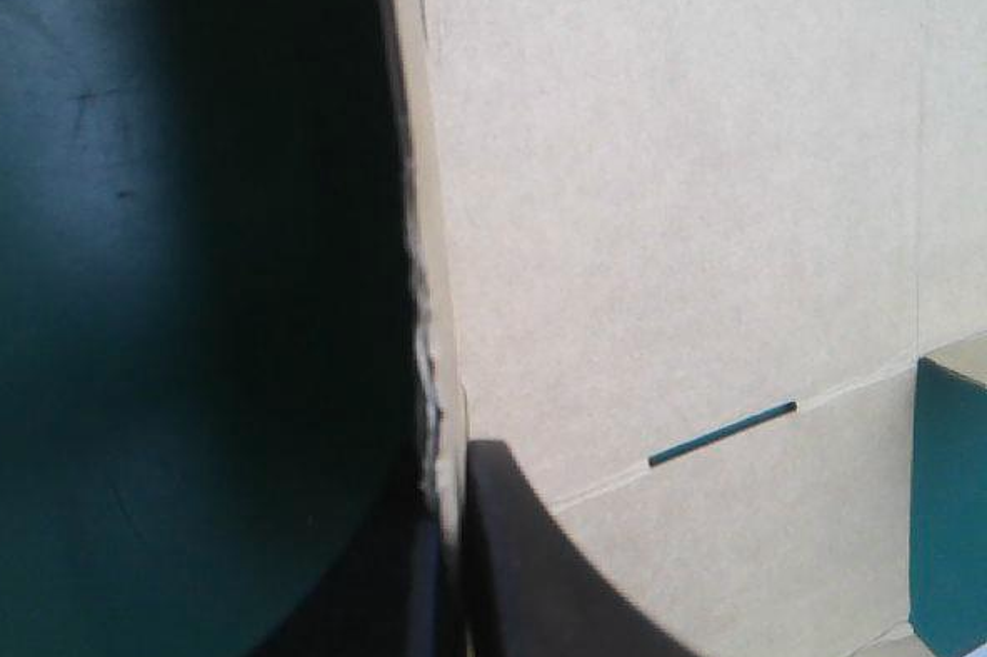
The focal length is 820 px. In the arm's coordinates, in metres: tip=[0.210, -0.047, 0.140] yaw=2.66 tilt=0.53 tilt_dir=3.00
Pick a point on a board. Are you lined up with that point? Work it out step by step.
Board: pixel (671, 229)
Spot straight below the gripper: (324, 401)
Gap right in the picture: about 0.103 m
Gap up in the picture: about 0.025 m
Picture right, in the arm's axes = (cos(yaw), sin(yaw)) = (cos(2.66), sin(2.66)) = (-0.886, 0.463)
Picture up, in the arm's axes = (-sin(yaw), cos(yaw)) = (-0.463, -0.886)
Move = gap right * picture right + gap up * picture up = 0.103 * (-0.886, 0.463) + 0.025 * (-0.463, -0.886) = (-0.103, 0.026) m
Target = tip + move = (0.210, -0.047) + (-0.103, 0.026) = (0.107, -0.021) m
Length of the move = sqrt((-0.103)^2 + 0.026^2) = 0.106 m
Lined up (within 0.02 m)? 0.106 >= 0.02, so no
